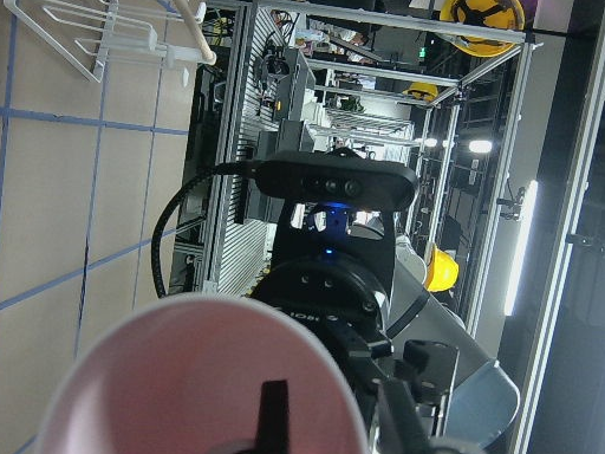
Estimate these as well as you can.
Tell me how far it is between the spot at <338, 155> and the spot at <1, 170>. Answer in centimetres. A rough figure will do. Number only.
51
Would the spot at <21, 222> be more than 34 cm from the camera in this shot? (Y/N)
Y.
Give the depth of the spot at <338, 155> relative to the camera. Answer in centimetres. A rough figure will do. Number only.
29
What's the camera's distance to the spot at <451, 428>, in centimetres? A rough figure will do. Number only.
38
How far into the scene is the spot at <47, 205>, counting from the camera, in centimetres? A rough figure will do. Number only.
75
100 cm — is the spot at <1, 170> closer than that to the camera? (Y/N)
Y.
